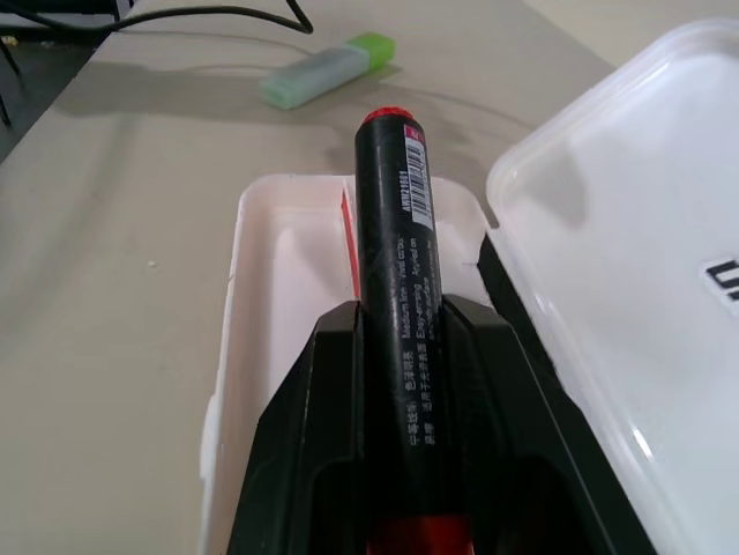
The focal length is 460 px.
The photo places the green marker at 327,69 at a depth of 259 mm.
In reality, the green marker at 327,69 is 24 mm wide.
